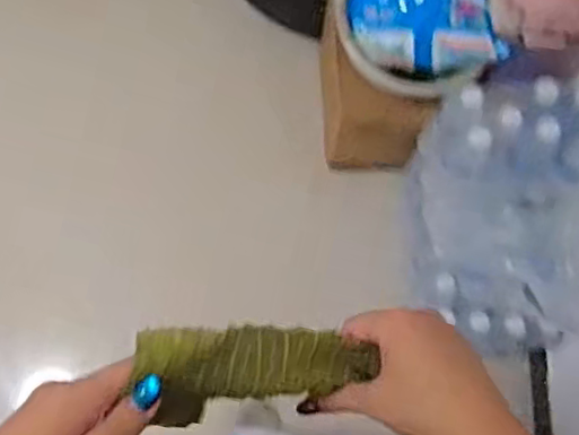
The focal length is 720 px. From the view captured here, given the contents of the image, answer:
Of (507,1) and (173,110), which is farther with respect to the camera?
(173,110)

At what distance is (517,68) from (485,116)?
9.0 centimetres

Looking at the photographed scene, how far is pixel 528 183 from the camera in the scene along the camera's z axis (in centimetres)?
112.1

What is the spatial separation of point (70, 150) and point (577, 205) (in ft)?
3.882

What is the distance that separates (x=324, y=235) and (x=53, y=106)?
73.4cm

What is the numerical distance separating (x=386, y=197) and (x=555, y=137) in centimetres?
44.2

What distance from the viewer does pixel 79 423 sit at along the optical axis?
0.328 meters

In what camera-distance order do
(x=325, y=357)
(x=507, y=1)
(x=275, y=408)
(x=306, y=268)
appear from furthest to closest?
(x=306, y=268) → (x=275, y=408) → (x=507, y=1) → (x=325, y=357)

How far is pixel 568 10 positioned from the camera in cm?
102.5

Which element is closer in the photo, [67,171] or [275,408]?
[275,408]

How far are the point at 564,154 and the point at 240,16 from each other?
0.826 metres

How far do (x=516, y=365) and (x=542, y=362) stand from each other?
2.24 inches

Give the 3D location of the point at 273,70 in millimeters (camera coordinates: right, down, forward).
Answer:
(-36, -329, 1635)

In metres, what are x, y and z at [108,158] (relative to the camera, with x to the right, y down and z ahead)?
(-0.440, -0.143, 1.755)

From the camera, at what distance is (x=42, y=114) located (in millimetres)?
1746

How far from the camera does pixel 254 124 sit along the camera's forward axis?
65.47 inches

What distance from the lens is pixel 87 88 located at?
1718mm

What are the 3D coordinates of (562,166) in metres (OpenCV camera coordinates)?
(0.414, -0.077, 1.111)

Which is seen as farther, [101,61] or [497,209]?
[101,61]

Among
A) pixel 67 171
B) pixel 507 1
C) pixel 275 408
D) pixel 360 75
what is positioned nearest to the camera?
pixel 507 1

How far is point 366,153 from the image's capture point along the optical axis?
4.379ft

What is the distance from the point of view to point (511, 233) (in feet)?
3.691

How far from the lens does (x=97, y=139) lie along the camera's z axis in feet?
5.725
